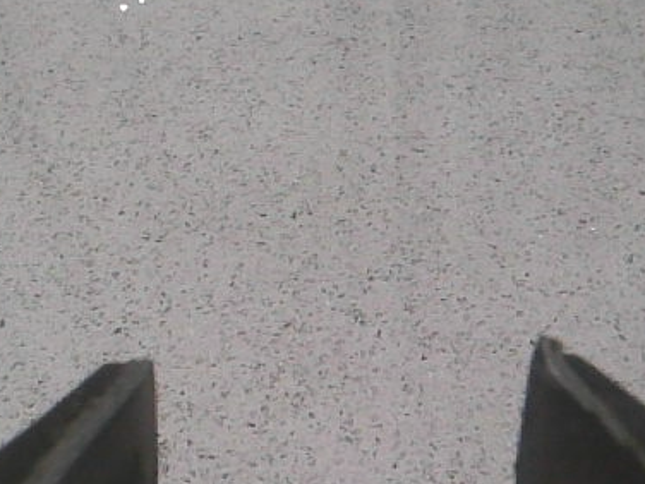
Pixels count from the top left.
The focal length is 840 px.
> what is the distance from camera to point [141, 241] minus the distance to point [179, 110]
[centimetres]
-5.6 cm.
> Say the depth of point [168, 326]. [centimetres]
33.6 cm.
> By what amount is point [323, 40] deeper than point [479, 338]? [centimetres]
13.4 cm.
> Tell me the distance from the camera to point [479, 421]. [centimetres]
29.7 cm.
